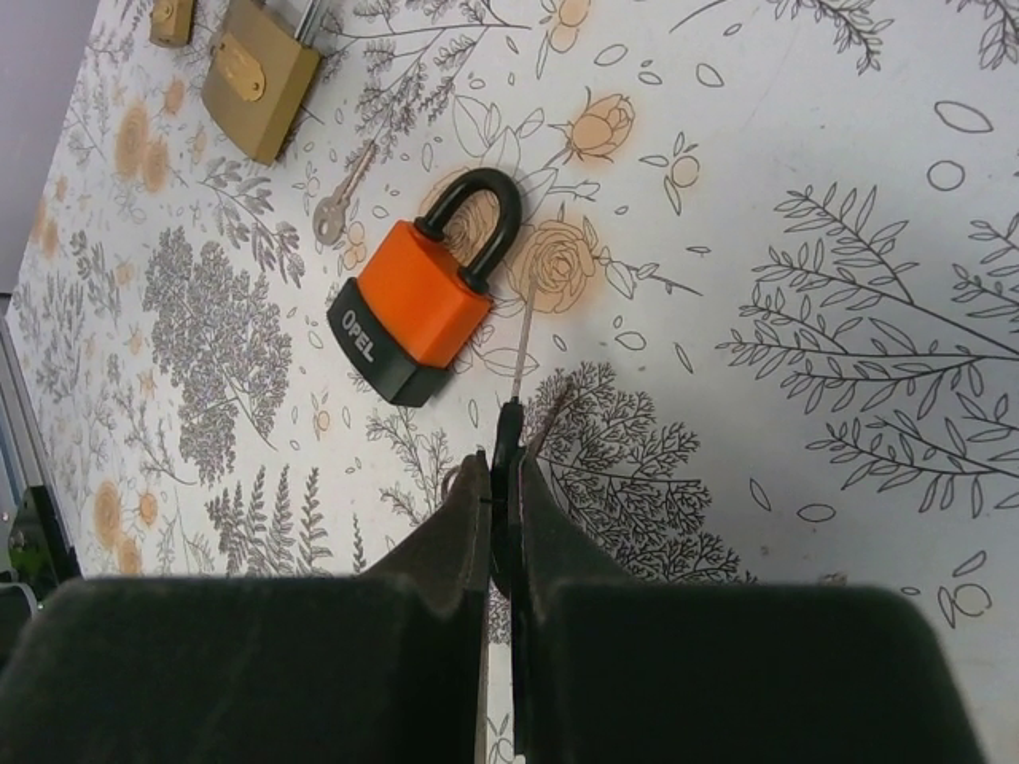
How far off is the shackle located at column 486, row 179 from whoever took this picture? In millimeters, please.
About 183 mm.
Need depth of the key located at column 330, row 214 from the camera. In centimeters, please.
About 24.3 cm.
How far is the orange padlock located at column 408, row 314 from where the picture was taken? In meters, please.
About 0.183 m.
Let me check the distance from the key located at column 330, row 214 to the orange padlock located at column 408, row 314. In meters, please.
About 0.085 m.
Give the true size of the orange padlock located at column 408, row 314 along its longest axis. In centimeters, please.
About 7.2 cm.
